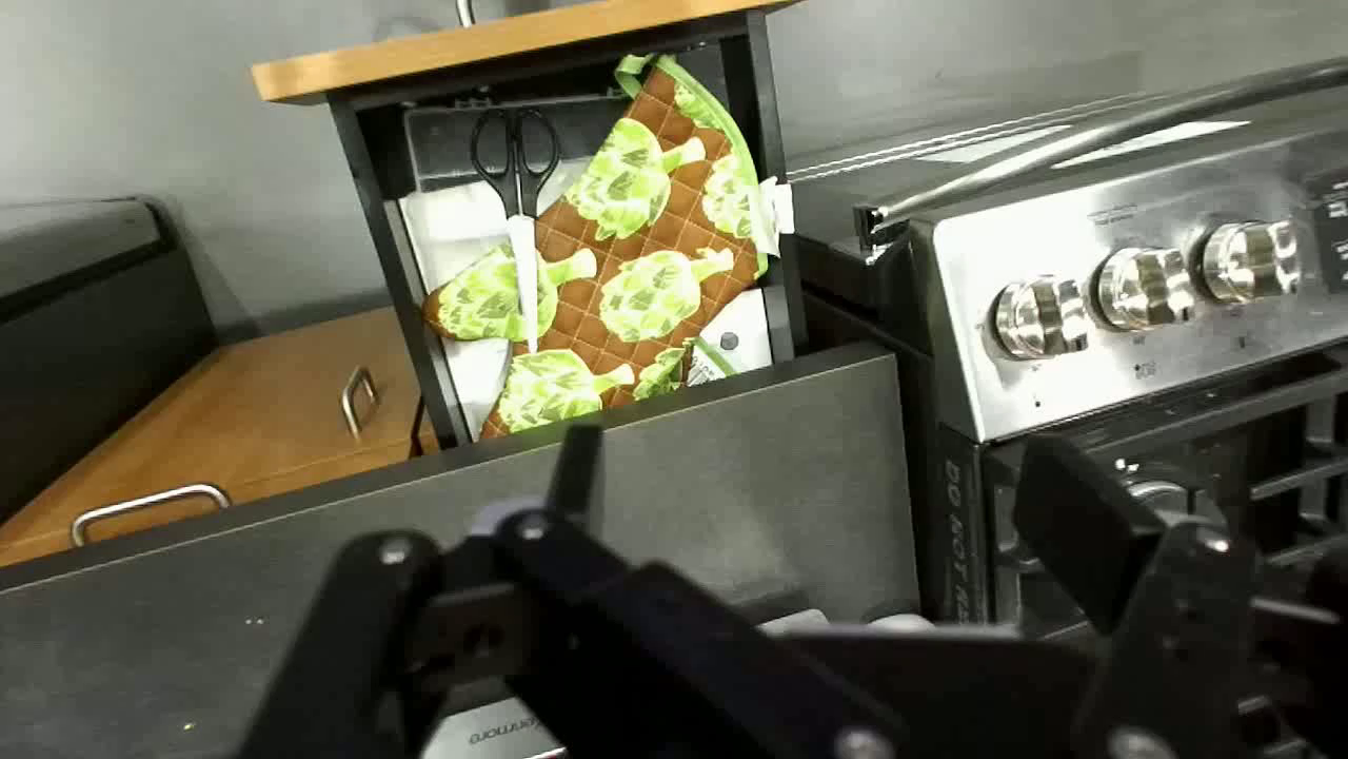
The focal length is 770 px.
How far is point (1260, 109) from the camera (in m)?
0.573
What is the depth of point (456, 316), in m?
0.508
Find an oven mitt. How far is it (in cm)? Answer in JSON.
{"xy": [657, 235], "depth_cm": 52.6}
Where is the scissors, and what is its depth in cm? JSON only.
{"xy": [517, 182], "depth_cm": 51.2}
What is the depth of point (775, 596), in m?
0.544
